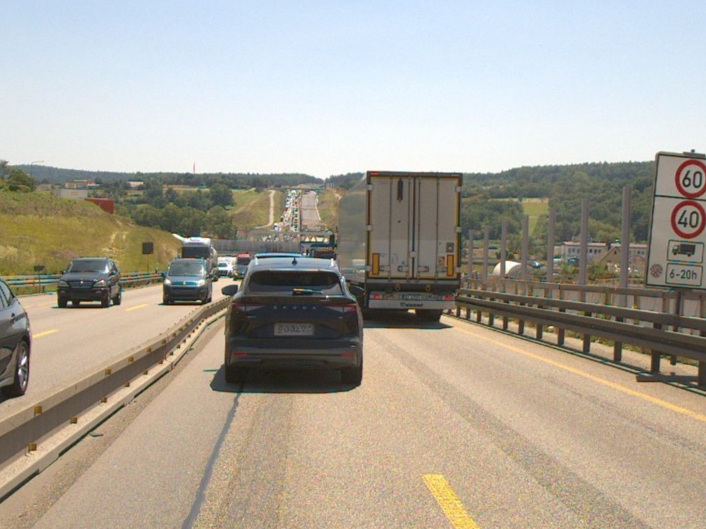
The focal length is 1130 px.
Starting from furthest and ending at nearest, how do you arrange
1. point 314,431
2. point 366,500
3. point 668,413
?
point 668,413 > point 314,431 > point 366,500

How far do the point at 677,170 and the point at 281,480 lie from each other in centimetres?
1129

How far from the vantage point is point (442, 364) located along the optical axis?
18.1 m

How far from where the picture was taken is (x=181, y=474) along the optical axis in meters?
8.25

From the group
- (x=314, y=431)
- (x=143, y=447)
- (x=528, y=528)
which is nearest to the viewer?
(x=528, y=528)

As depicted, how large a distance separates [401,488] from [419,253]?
74.0ft

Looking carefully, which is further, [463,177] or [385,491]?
[463,177]

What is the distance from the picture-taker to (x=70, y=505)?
7.14m

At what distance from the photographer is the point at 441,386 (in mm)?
14561

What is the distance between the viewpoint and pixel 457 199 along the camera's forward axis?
30077mm

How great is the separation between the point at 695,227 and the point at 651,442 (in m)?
8.01

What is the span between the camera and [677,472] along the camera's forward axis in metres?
8.84

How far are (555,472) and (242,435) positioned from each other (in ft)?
9.78

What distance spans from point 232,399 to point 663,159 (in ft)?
27.1

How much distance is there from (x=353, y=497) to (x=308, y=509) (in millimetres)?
483

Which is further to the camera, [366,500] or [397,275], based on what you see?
[397,275]

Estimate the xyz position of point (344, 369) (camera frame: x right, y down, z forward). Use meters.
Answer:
(-0.11, 1.28, 14.33)

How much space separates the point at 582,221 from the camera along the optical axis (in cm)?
4024

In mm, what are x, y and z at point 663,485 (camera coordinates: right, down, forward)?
(2267, 1542, 8318)

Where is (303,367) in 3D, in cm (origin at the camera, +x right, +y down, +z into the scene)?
(-62, 122, 1386)

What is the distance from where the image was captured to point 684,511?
24.3 ft

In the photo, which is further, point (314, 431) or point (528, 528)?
point (314, 431)

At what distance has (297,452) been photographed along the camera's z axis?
9.38m
